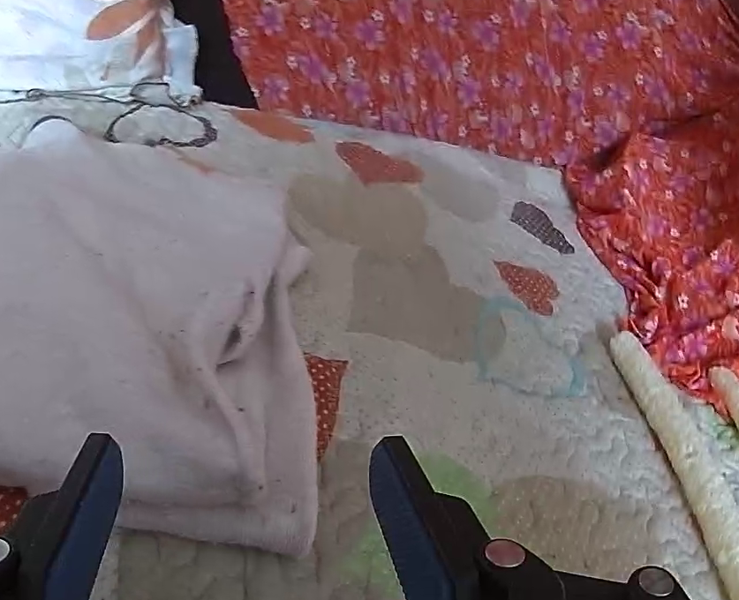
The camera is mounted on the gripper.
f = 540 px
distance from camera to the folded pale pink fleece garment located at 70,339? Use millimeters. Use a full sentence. The folded pale pink fleece garment located at 70,339 has a depth from the camera of 173 mm.
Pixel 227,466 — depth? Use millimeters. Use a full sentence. The depth of pixel 227,466 is 153 mm.
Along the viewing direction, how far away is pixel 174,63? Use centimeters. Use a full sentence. Looking through the camera, pixel 174,63 is about 51.9 cm away.
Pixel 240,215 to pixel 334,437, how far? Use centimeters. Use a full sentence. Taking depth into account, pixel 240,215 and pixel 334,437 are 13.4 cm apart.
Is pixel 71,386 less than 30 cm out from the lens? yes
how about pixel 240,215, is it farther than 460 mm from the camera no
